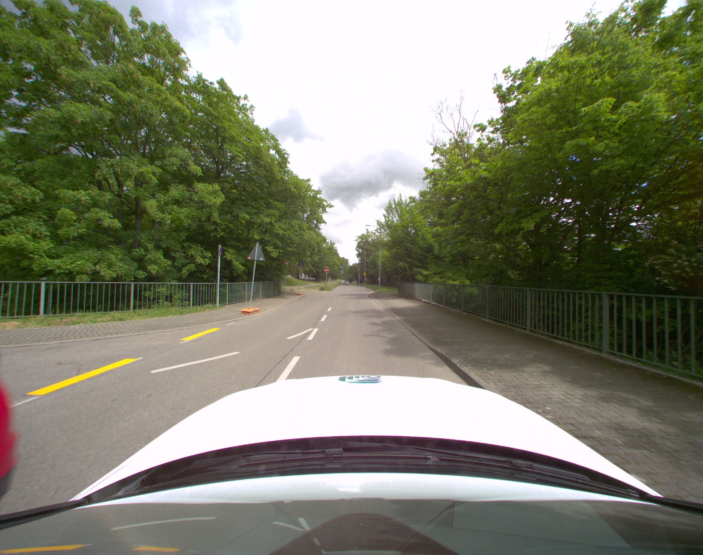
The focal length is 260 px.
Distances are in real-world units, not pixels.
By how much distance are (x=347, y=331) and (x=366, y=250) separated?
60.4 meters

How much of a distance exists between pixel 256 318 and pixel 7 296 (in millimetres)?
8482

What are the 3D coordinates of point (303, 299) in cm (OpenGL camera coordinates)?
(-390, -167, -1930)

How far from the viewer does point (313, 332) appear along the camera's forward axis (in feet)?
24.9

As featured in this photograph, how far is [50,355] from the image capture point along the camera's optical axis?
62.0 inches

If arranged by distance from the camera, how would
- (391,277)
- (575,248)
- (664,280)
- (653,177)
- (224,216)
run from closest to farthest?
(664,280) < (653,177) < (575,248) < (224,216) < (391,277)

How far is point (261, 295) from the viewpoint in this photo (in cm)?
1736

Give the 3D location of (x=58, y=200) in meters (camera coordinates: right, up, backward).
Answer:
(-10.63, 2.67, -9.38)

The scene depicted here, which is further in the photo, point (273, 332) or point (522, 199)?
point (273, 332)

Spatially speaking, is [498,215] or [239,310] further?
[239,310]

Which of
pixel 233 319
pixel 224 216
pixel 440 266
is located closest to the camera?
pixel 233 319

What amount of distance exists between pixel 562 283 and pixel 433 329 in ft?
14.6

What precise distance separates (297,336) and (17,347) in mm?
5637

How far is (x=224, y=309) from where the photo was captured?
37.7 feet

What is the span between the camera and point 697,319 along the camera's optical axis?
493cm

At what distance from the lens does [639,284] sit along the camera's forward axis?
5.16 meters

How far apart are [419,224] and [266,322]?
43.0ft

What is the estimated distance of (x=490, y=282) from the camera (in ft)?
32.7

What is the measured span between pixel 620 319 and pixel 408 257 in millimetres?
15863

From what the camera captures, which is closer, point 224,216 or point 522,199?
point 522,199

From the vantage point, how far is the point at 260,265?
62.0 ft

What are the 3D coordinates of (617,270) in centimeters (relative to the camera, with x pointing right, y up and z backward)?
(655, 14, -660)

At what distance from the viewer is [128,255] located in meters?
11.2
